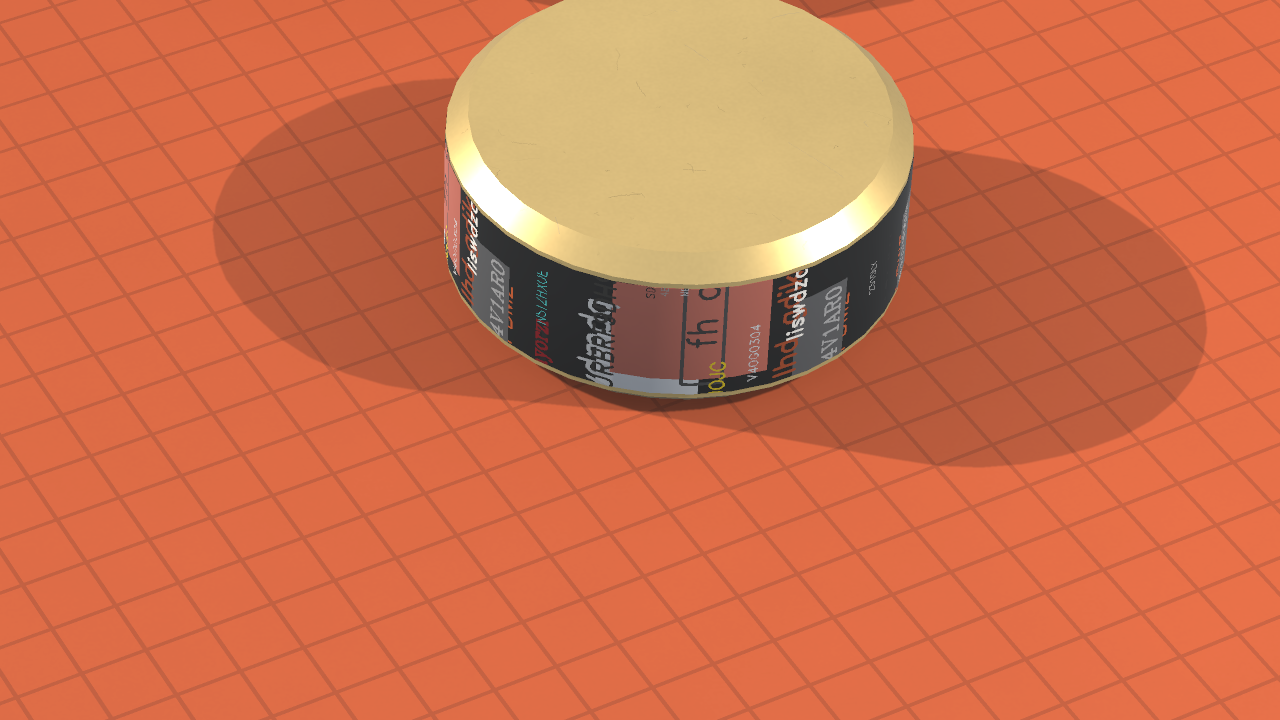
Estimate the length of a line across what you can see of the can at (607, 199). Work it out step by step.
True size ≈ 8.4 cm
Opposite edges: (444, 199), (909, 199)
Size in pixels = 909 − 444 = 465 px
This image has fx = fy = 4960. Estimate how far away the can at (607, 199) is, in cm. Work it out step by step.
Depth = focal length × true size / size in pixels = 4960 × 8.4 / 465 = 89.6 cm
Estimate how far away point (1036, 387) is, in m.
0.90
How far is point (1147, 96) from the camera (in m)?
0.96
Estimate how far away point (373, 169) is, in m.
0.94
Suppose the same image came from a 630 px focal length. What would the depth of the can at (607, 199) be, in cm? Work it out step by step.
Depth = focal length × true size / size in pixels = 630 × 8.4 / 465 = 11.4 cm
